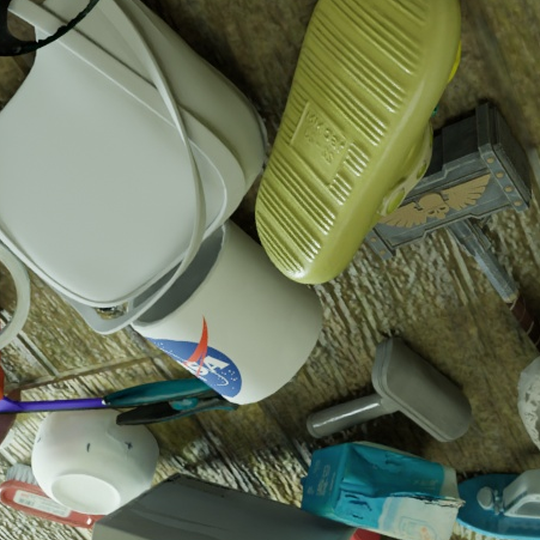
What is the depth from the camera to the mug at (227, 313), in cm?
72.1
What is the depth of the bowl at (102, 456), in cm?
90.1
